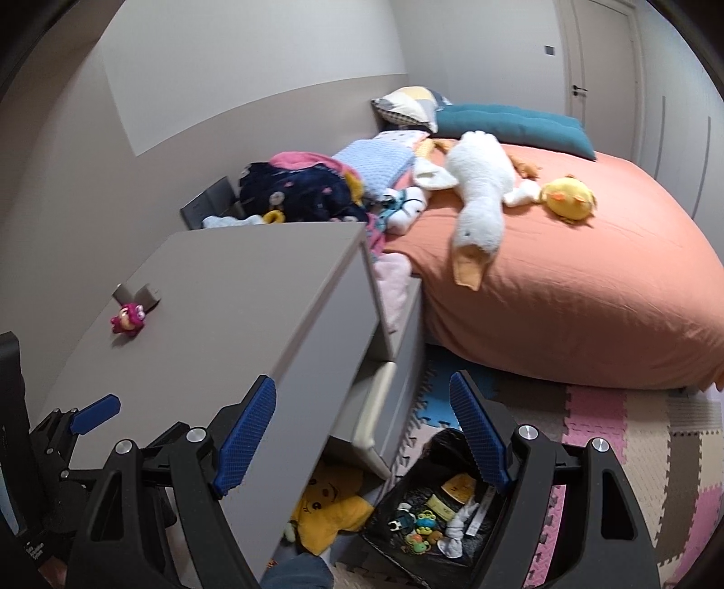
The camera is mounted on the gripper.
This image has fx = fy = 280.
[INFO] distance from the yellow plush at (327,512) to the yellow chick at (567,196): 1.227 meters
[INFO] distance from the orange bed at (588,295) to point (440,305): 0.432 meters
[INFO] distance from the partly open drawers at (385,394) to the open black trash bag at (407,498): 0.432 meters
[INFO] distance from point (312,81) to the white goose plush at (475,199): 0.831 meters
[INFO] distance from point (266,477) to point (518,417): 0.862 meters
